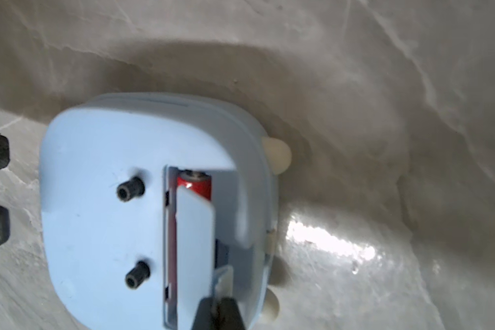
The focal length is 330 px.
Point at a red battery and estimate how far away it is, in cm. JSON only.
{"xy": [192, 179], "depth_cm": 9.9}
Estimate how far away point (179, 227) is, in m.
0.10
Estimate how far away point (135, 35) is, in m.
0.15
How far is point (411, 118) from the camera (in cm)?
11.2
